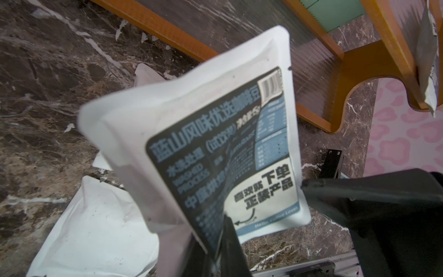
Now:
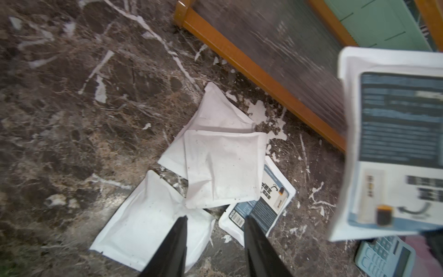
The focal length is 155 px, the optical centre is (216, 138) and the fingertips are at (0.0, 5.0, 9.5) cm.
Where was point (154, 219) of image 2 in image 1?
[101, 227]
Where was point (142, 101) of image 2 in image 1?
[54, 99]
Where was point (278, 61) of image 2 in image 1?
[219, 30]
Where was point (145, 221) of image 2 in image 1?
[90, 231]
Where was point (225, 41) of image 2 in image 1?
[146, 12]
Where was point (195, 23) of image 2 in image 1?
out of view
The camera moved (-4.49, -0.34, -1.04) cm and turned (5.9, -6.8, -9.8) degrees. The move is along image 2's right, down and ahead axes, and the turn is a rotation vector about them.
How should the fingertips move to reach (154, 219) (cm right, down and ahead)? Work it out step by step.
Same point in image 1: (101, 227)
Lens distortion: small
Corrected for the turn = (101, 227) rotated by (-5.9, 6.8, 9.8) degrees = (108, 221)
Shift in x = 108 − 154 = -46 px
Pixels from centre = 108 − 216 = -108 px
Depth = (focal length × move right − pixels from centre × move ahead) / shift = (155 × (-4.49) − (-108) × (-1.04)) / (-46) = (-695.95 − 112.32) / (-46) = -808.27 / (-46) = 17.6 cm
Right of the camera ≈ -7.0 cm
Down from the camera ≈ 8.7 cm
Offset = (right, down, depth) − fingertips = (-7.0, 8.7, 17.6) − (0.0, 5.0, 9.5) = (-7.0, 3.7, 8.1) cm
Between the fingers? no
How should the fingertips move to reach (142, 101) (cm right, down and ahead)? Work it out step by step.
Same point in image 1: (54, 99)
Lens distortion: small
Corrected for the turn = (54, 99) rotated by (-5.9, 6.8, 9.8) degrees = (98, 97)
Shift in x = 98 − 142 = -44 px
Pixels from centre = 98 − 216 = -118 px
Depth = (focal length × move right − pixels from centre × move ahead) / shift = (155 × (-4.49) − (-118) × (-1.04)) / (-44) = (-695.95 − 122.72) / (-44) = -818.67 / (-44) = 18.6 cm
Right of the camera ≈ -8.9 cm
Down from the camera ≈ -4.1 cm
Offset = (right, down, depth) − fingertips = (-8.9, -4.1, 18.6) − (0.0, 5.0, 9.5) = (-8.9, -9.1, 9.1) cm
Between the fingers? no
